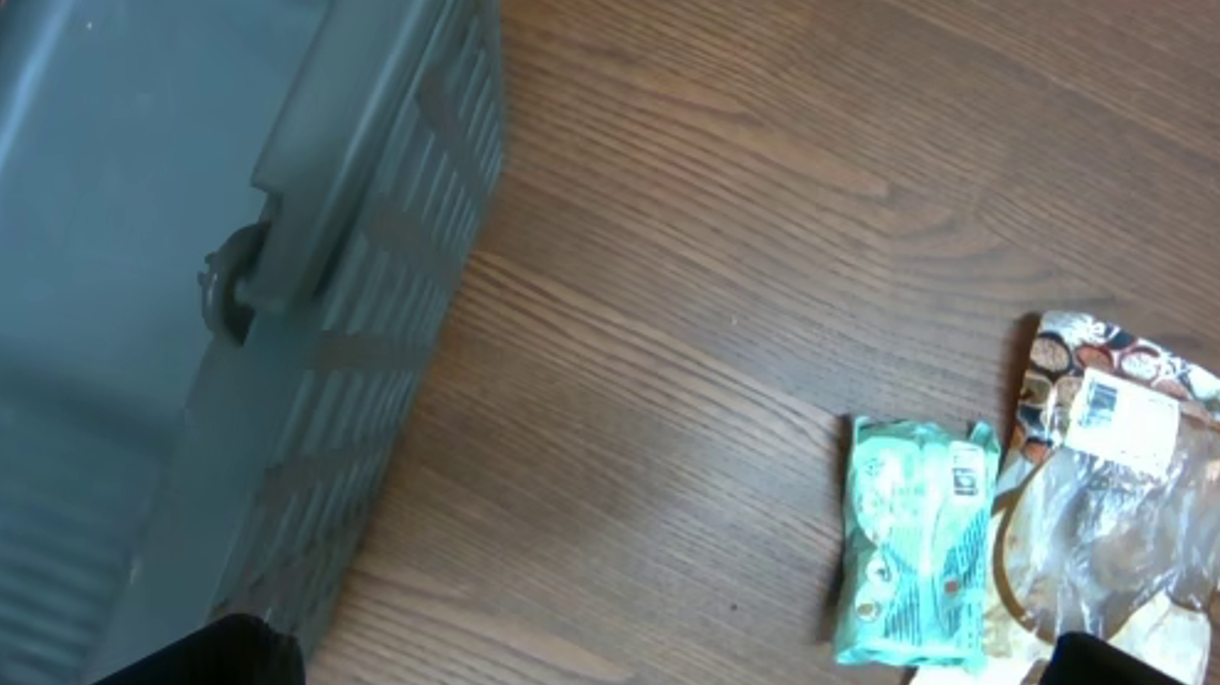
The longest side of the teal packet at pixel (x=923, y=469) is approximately 115 millimetres.
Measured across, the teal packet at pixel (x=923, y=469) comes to 71 millimetres.
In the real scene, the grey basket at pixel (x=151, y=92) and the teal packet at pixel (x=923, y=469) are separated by 414 millimetres, point to point.
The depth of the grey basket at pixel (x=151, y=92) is 381 millimetres.
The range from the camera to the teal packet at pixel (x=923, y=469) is 389 millimetres.
